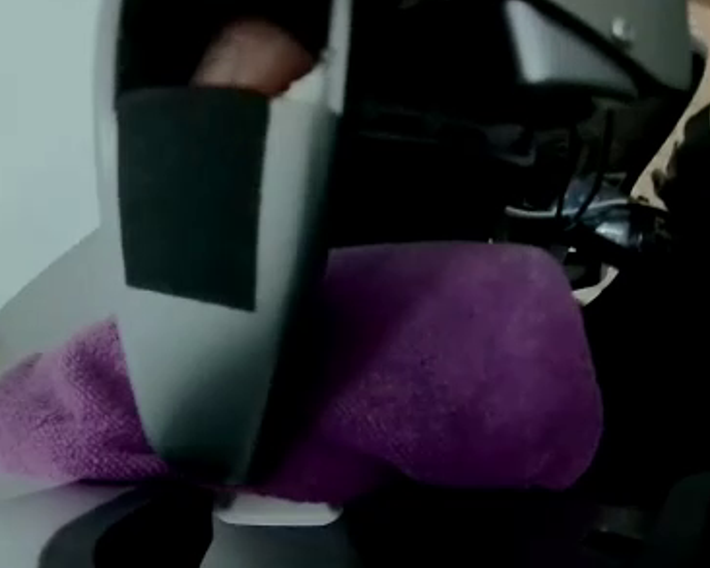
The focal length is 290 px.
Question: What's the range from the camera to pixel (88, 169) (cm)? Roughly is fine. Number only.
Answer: 51

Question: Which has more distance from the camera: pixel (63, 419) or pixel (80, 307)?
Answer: pixel (80, 307)

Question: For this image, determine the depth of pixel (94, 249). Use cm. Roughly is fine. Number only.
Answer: 41

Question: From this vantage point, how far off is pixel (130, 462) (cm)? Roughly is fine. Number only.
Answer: 5

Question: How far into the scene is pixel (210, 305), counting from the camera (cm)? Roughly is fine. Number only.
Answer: 4

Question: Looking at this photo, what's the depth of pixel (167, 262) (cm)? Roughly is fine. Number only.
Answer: 4

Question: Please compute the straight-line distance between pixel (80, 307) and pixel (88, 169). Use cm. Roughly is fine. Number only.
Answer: 52

